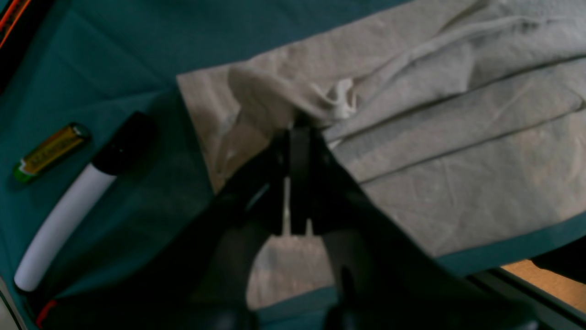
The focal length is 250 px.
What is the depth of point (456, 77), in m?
0.164
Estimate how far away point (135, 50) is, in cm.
15.6
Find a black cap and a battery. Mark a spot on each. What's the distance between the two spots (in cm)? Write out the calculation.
Black cap: at (127, 142), depth ≈ 15.2 cm
Battery: at (51, 152), depth ≈ 14.6 cm
Offset across the image ≈ 4.3 cm
Depth offset = 15.2 - 14.6 = 0.6 cm
Distance = √(offset across the image² + depth offset²) = √(4.3² + 0.6²) = 4.3 cm
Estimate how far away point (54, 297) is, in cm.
16.3
